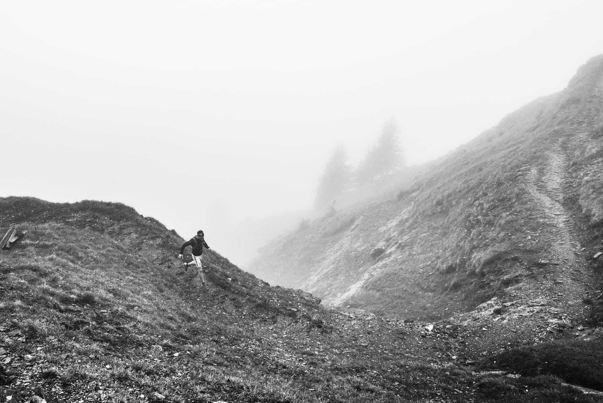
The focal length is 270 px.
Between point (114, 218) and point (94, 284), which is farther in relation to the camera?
point (114, 218)

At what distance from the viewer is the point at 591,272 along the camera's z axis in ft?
47.0

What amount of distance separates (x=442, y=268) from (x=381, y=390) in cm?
1572

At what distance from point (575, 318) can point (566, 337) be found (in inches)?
67.3

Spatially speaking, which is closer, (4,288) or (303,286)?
(4,288)

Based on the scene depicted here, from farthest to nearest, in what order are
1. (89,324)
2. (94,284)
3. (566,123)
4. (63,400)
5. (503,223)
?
(566,123), (503,223), (94,284), (89,324), (63,400)

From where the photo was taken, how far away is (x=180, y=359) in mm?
9328

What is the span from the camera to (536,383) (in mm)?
8867

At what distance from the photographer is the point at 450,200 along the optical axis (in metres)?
30.7

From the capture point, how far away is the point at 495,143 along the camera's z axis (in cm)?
4078

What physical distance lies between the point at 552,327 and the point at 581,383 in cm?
483

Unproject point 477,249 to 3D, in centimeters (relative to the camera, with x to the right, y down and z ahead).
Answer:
(1359, 367, 2075)

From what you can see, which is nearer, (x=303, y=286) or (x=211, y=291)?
(x=211, y=291)

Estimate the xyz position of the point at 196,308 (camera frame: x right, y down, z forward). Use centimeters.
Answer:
(-592, 605, 1520)

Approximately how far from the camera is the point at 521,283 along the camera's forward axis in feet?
52.3

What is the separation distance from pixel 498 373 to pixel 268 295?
41.9 feet

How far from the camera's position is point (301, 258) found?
52.8m

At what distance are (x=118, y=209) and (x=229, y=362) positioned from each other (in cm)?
1945

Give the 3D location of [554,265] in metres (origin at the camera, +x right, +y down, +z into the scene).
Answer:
(14.85, 3.73, 15.78)

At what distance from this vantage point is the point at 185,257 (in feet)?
57.8

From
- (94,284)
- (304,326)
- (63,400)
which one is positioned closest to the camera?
(63,400)

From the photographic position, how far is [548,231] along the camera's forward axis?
1803 cm

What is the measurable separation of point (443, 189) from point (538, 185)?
1183 centimetres
